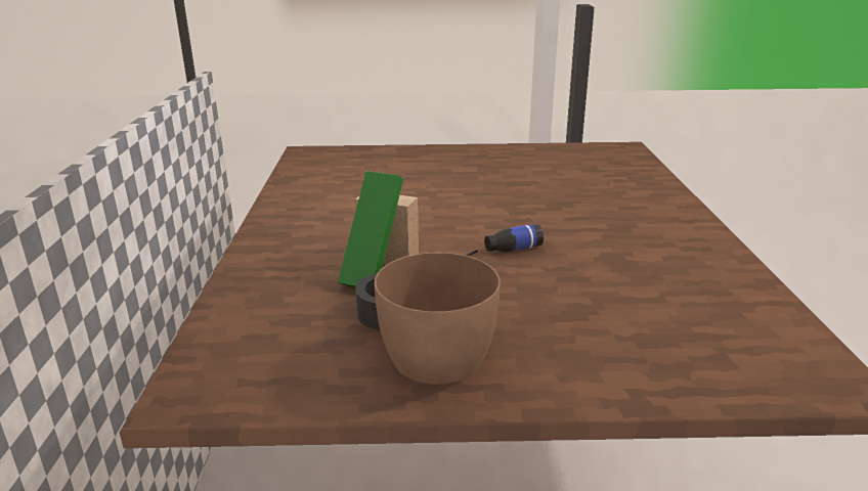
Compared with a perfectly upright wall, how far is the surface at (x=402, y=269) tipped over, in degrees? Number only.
1
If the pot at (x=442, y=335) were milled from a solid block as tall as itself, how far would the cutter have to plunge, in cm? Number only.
12.5
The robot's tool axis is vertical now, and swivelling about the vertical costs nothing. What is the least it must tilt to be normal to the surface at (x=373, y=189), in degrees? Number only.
51
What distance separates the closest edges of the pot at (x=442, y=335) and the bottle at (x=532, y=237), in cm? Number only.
25.8
